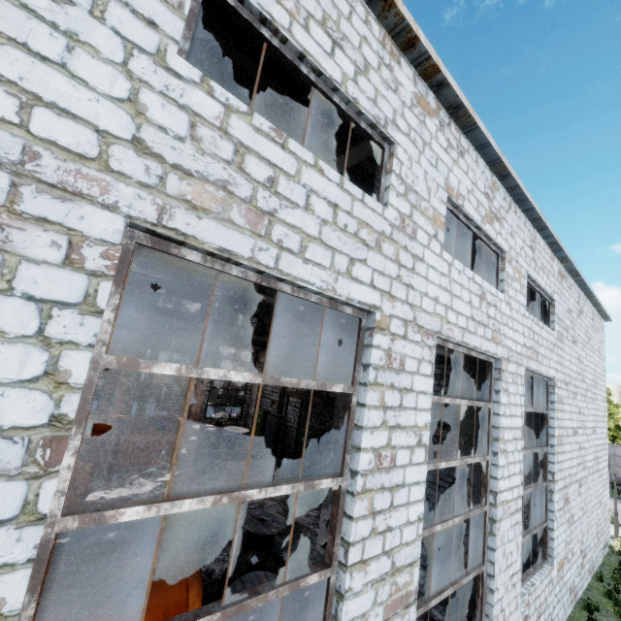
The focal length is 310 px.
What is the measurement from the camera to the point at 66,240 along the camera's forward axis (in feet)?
6.61

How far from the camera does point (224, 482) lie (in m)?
14.4

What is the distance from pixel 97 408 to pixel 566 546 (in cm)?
2111

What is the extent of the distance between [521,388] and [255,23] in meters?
8.71

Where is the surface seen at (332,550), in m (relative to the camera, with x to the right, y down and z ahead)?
(0.25, 2.79, 3.60)

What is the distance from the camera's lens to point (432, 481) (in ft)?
40.8

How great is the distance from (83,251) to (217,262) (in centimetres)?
101

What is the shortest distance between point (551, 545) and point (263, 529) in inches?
327

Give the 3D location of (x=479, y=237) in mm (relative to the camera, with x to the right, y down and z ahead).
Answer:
(3630, -1570, 6656)

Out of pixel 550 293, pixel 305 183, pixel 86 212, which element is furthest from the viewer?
pixel 550 293

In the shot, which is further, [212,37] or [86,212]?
[212,37]

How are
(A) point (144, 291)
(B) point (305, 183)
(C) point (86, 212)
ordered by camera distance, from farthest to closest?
1. (A) point (144, 291)
2. (B) point (305, 183)
3. (C) point (86, 212)

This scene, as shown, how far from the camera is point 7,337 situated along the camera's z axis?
1.82 meters

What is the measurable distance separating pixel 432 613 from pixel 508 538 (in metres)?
3.47

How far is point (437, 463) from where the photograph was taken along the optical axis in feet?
16.9

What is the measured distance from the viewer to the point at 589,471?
1241cm

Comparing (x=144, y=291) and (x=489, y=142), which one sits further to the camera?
(x=144, y=291)

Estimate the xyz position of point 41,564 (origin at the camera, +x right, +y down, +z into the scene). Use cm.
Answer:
(-171, 161, 197)

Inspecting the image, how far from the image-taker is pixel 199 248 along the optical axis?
2.62 meters

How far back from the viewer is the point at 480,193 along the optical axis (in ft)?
21.4

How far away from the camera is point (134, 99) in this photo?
2312 millimetres

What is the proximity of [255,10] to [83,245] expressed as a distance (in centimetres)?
292

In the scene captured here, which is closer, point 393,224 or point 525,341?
point 393,224
